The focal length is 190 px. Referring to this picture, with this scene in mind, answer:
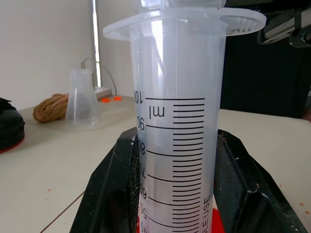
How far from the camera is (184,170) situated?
0.07m

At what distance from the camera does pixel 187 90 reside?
68mm

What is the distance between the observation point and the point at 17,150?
324mm

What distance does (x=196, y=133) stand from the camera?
0.07 m

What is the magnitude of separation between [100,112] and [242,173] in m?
0.41

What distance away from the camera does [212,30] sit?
2.61 inches

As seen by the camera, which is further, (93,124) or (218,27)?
(93,124)

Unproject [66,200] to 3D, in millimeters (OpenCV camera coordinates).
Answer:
(-102, 98, 223)

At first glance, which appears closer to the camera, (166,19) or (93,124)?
(166,19)

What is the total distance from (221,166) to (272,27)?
0.309ft

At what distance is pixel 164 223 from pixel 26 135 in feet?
1.30

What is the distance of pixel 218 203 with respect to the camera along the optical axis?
79 millimetres

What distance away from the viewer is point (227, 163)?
0.231 feet

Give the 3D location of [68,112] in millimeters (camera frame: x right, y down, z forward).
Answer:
(-195, -9, 436)

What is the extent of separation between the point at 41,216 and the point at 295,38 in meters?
0.26

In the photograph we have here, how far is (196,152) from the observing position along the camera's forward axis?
0.07 meters
